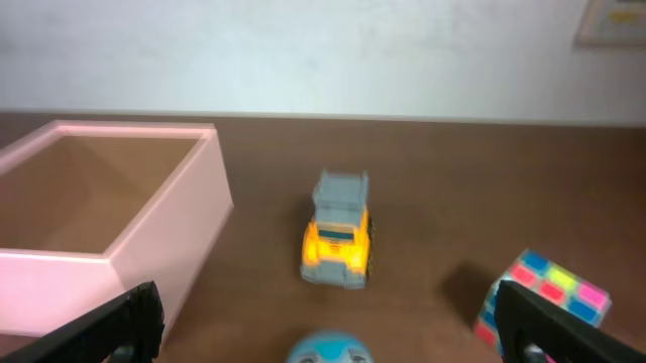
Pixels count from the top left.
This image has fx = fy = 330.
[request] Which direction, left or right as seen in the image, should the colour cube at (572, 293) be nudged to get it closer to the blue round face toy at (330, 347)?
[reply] left
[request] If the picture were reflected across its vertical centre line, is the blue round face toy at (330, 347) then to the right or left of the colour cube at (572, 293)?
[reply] right
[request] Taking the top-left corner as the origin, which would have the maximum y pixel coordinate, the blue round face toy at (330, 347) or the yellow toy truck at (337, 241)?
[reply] the blue round face toy
